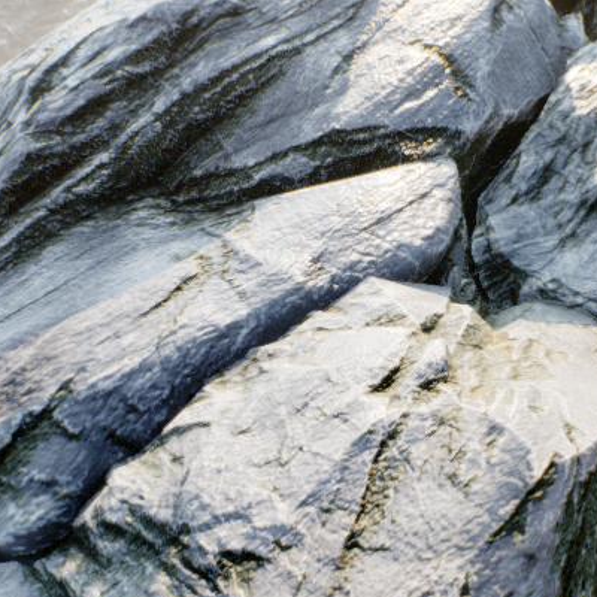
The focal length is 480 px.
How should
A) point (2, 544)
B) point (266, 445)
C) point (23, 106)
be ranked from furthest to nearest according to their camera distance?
1. point (23, 106)
2. point (2, 544)
3. point (266, 445)

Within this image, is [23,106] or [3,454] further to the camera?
[23,106]

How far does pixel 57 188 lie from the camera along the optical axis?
9350 mm

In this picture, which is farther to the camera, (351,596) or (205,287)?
(205,287)

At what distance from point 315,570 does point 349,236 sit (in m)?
3.82

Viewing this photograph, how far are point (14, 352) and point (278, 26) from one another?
25.1 ft

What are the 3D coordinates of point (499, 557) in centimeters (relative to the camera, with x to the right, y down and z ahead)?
(103, 132, 237)

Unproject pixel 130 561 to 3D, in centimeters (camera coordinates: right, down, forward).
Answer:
(-133, 213, 412)

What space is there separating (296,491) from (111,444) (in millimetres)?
2946

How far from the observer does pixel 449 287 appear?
5934mm

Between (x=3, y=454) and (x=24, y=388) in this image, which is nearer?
(x=3, y=454)

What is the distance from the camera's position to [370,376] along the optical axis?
3643mm

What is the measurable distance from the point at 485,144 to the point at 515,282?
7.29 feet

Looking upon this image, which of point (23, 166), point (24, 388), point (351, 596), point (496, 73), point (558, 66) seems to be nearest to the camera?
point (351, 596)

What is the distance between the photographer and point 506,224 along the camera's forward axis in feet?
24.3

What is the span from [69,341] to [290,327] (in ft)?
9.90

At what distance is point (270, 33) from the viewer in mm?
9612

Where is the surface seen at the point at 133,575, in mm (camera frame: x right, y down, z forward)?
(-1254, 2152, 3968)

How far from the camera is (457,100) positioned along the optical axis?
694cm

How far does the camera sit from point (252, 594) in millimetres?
3024

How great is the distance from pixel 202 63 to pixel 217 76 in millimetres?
521

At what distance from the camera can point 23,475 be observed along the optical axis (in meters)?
5.50

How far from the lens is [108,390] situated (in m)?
5.72
